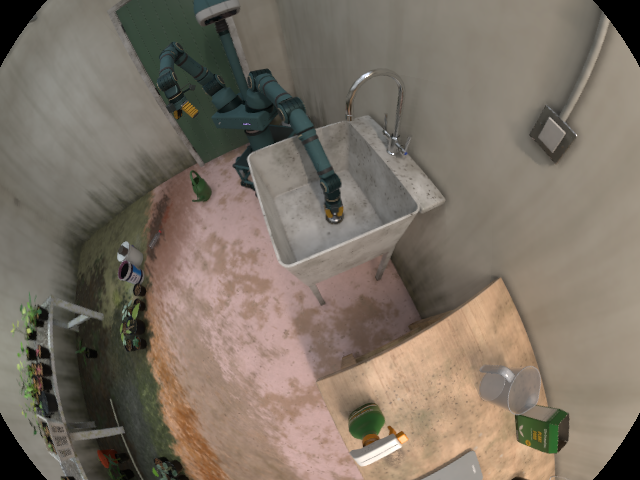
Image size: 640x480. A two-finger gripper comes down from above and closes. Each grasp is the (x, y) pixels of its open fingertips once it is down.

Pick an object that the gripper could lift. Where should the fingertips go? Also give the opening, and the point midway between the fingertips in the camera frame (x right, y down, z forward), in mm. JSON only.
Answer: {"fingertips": [[350, 439], [367, 467]], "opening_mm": 72, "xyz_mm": [65, 356, 236]}

